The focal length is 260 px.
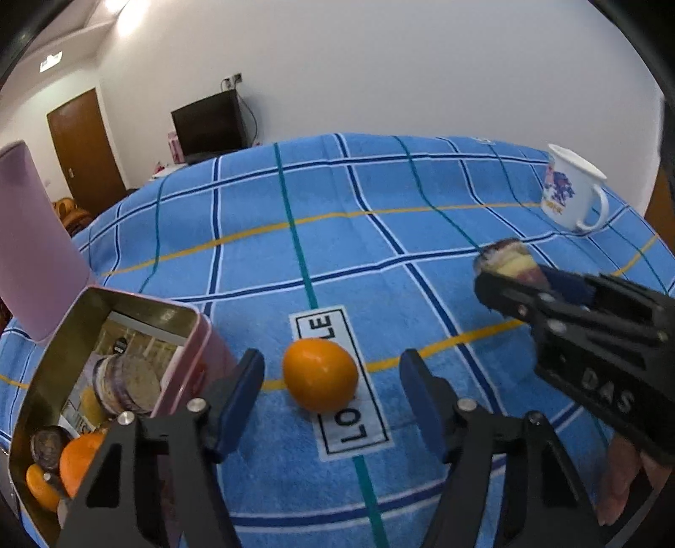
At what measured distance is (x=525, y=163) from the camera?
0.283 m

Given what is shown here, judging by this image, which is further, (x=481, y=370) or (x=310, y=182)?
(x=310, y=182)

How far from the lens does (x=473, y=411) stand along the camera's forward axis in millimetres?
66

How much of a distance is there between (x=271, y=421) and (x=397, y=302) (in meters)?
0.109

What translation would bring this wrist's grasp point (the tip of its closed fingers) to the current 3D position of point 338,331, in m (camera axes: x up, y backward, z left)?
(0.008, -0.028, -0.005)

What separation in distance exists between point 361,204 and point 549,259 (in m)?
0.209

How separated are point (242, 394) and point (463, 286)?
162 mm

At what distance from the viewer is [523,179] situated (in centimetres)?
28.1

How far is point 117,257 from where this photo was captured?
246 millimetres

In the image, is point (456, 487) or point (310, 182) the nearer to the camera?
point (456, 487)

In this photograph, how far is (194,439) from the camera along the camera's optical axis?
2.21 inches

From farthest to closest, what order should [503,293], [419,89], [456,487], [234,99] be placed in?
[234,99] → [419,89] → [503,293] → [456,487]

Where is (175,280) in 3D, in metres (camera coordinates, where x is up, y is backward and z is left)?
(0.007, -0.208, 0.143)

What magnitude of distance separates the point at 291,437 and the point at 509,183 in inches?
15.48

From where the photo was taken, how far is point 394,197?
0.883 ft

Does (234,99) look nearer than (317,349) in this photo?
No

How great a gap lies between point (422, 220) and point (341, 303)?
0.131 metres

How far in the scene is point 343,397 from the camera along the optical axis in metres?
0.113

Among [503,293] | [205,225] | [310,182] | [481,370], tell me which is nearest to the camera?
[503,293]

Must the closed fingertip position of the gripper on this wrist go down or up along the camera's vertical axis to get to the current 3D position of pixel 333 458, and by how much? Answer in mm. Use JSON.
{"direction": "down", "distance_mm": 48}

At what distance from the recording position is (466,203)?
10.50 inches

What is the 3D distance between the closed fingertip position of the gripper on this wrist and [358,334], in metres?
0.031

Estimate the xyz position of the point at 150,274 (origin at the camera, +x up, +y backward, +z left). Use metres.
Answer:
(0.015, -0.220, 0.186)

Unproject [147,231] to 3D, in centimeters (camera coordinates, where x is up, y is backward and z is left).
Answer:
(6.7, -24.4, 21.6)

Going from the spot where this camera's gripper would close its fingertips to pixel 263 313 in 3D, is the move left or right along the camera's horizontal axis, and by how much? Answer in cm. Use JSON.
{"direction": "left", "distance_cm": 4.6}

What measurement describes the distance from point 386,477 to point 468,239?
0.206 metres

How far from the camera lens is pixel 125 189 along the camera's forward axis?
290.2 cm
